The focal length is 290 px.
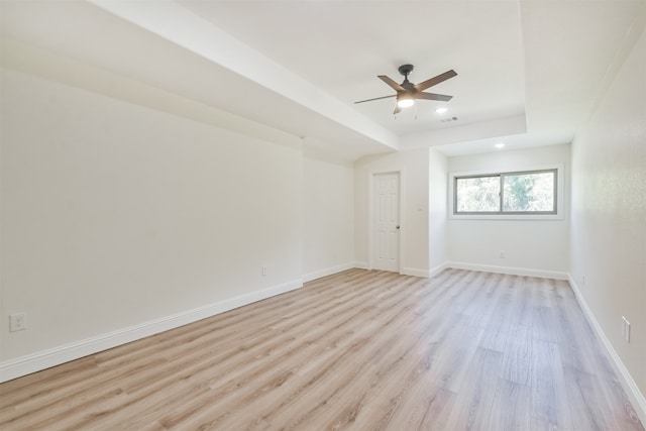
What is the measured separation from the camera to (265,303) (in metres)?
3.80

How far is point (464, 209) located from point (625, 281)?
4.25 meters

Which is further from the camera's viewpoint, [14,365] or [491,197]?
[491,197]

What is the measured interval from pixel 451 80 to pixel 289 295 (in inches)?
135

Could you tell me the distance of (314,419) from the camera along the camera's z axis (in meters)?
1.67

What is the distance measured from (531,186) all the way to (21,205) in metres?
6.99

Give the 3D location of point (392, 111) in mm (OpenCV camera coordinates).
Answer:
(1026, -1543, 4266)

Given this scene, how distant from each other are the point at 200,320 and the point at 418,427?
8.15 feet

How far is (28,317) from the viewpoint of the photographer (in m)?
2.15

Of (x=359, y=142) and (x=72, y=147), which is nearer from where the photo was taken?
(x=72, y=147)

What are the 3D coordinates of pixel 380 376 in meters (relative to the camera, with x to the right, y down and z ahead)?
(0.42, 1.18, 2.10)

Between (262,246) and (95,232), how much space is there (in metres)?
1.91

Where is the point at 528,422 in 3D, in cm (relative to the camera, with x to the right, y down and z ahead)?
(116, 117, 163)

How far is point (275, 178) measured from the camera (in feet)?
13.7

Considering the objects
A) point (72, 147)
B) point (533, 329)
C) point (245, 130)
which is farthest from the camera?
point (245, 130)

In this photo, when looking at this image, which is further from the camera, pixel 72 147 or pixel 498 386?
pixel 72 147

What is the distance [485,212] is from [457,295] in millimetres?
2456

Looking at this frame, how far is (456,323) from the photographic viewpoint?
312cm

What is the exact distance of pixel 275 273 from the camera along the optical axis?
4.17 meters

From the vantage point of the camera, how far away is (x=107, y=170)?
2561 millimetres

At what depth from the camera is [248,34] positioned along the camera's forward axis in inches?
96.3

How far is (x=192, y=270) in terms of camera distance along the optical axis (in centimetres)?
318

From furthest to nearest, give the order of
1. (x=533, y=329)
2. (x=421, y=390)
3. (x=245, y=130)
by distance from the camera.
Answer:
(x=245, y=130) > (x=533, y=329) > (x=421, y=390)
